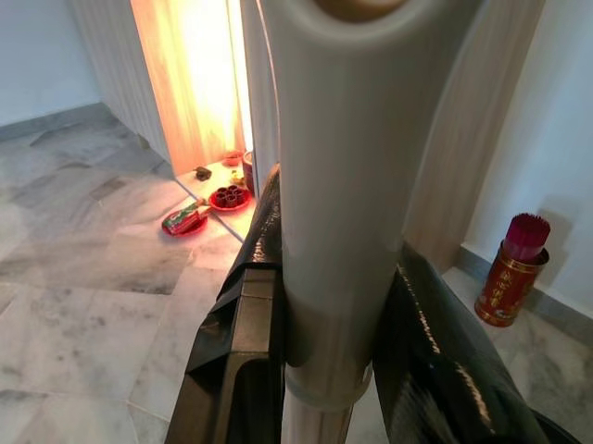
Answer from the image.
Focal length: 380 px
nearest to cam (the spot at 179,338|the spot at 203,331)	The spot at 203,331.
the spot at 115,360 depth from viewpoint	90.7 cm.
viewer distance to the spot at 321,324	6.9 cm.
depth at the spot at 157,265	115.2 cm.
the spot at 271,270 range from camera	7.0 cm.
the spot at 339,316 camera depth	6.8 cm.
